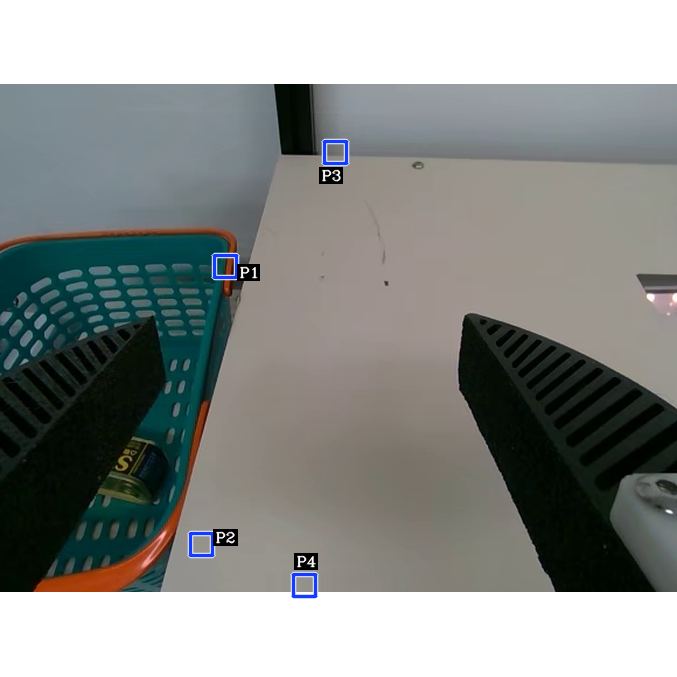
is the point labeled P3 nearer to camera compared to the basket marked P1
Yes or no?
no
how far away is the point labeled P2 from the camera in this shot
about 0.269 meters
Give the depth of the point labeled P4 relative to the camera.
about 0.256 meters
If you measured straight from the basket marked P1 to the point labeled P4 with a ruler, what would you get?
about 0.310 meters
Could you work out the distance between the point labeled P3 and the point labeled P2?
about 0.495 meters
